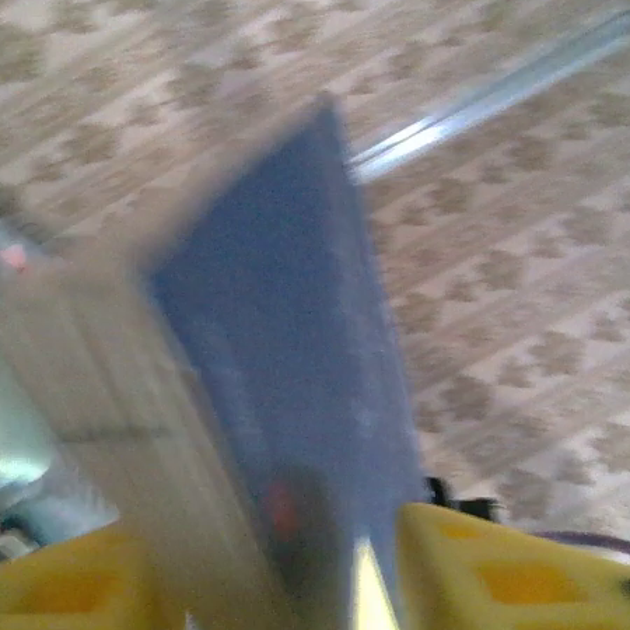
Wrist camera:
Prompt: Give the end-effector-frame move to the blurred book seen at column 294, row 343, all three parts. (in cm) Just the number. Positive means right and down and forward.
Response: (0, -3, 1)

